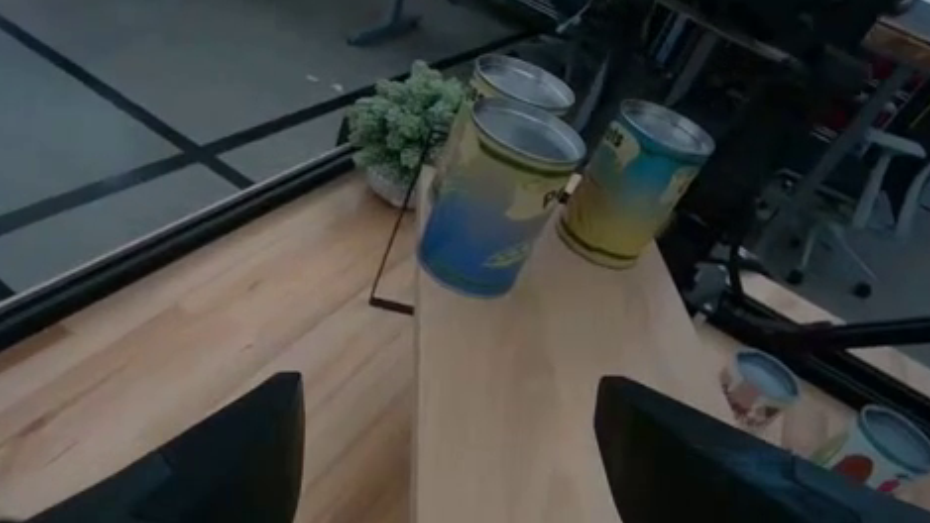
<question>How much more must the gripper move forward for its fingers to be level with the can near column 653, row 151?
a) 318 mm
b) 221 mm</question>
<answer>a</answer>
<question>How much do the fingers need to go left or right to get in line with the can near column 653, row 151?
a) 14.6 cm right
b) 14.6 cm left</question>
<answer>a</answer>
